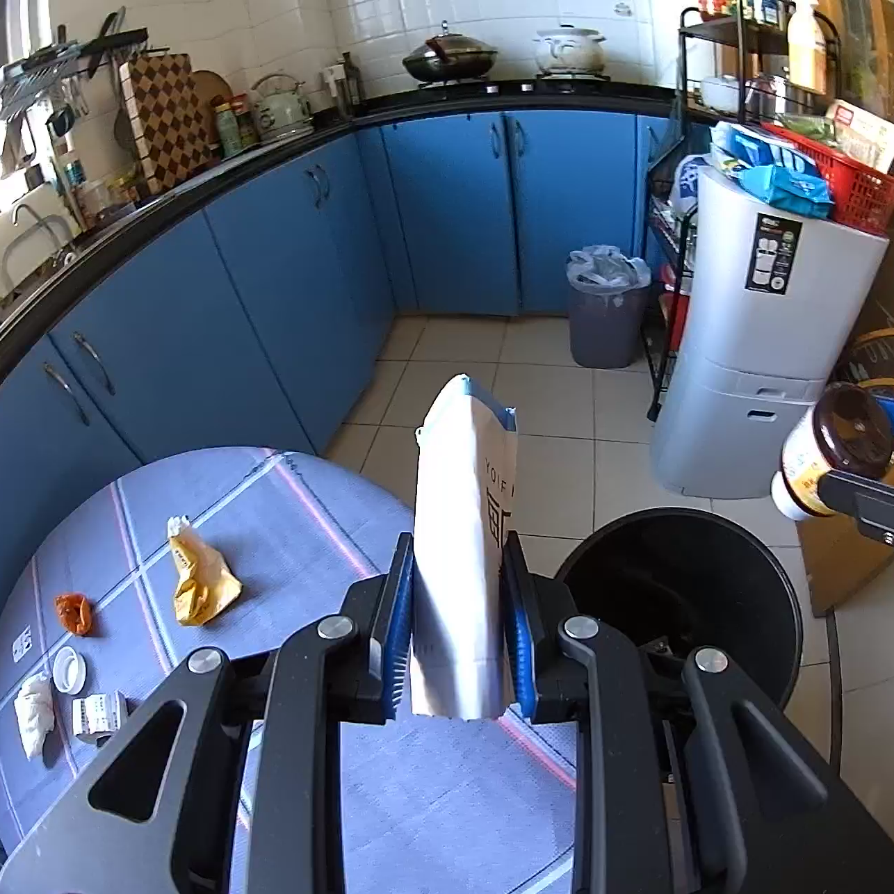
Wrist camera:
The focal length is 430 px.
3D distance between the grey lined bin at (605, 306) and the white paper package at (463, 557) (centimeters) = 113.4
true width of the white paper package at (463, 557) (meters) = 0.020
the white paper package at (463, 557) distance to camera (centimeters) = 8.8
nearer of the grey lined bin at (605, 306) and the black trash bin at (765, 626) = black trash bin
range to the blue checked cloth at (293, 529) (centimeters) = 27.9
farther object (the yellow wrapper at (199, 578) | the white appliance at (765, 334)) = white appliance
